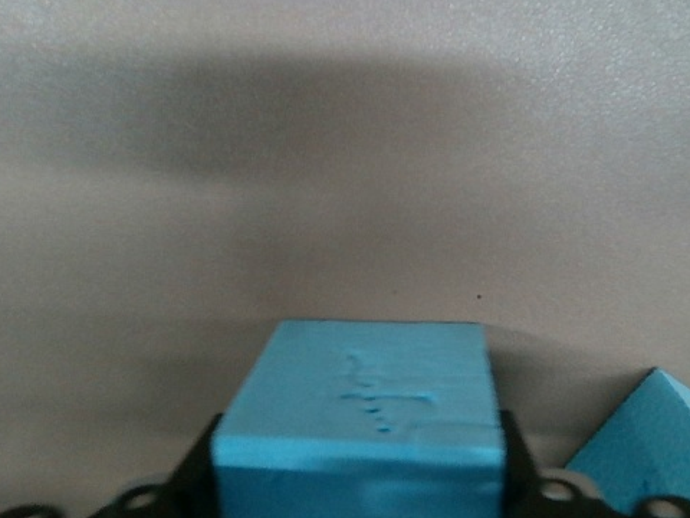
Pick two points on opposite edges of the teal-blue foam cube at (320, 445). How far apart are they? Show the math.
Actual span ≈ 6.0 cm
Endpoints: (213, 445), (503, 445)
Apparent span = 503 - 213 = 290 px
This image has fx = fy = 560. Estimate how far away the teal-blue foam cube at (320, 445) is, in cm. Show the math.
Depth = focal length * actual span / apparent span = 560 * 6.0 / 290 = 11.6 cm
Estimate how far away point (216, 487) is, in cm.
12.5
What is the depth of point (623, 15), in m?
0.141
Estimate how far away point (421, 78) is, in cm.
14.8
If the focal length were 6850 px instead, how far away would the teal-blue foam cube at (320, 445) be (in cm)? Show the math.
Depth = focal length * actual span / apparent span = 6850 * 6.0 / 290 = 141.7 cm
